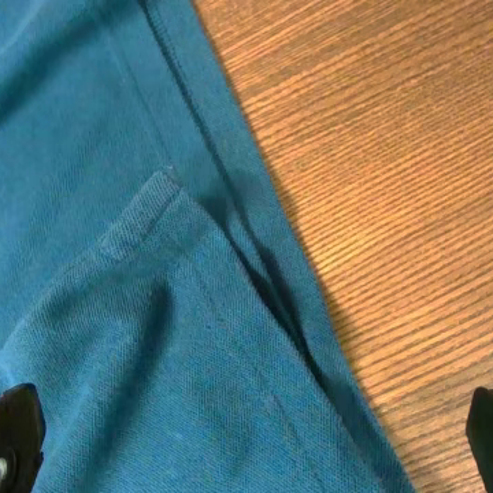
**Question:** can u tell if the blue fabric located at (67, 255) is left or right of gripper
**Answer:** left

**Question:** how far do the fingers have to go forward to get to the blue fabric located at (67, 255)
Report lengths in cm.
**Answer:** 10.6cm

